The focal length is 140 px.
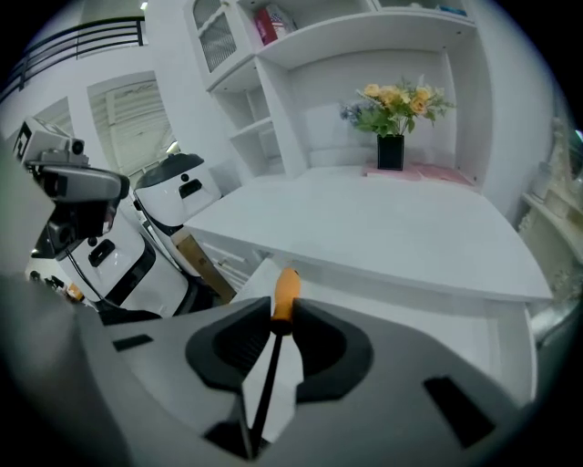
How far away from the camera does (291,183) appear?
0.516 metres

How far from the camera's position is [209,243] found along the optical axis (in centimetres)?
44.4

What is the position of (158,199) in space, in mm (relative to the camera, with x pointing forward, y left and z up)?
(646, 767, 209)

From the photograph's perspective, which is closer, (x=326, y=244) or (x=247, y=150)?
(x=326, y=244)

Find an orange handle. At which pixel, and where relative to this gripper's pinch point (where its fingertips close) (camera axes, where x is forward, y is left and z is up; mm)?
(286, 292), offset (13, -9, 0)

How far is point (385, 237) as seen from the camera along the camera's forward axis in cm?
19.1

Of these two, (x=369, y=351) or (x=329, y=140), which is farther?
(x=329, y=140)

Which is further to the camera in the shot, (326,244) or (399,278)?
(326,244)

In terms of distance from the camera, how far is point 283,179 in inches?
23.39

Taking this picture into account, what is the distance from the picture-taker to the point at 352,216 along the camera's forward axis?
25.6 cm

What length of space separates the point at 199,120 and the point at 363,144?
122.4cm

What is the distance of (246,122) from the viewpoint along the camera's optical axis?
61.0cm

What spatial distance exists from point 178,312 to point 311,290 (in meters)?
0.990

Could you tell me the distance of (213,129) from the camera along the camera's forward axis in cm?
82.7

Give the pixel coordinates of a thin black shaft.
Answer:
[267,387]

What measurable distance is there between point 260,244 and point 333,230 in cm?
13.8

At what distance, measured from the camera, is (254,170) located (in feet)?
2.381

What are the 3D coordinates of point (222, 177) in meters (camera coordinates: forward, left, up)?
(1.112, 0.549, 0.500)

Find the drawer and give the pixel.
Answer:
(483,333)

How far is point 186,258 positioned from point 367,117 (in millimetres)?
976
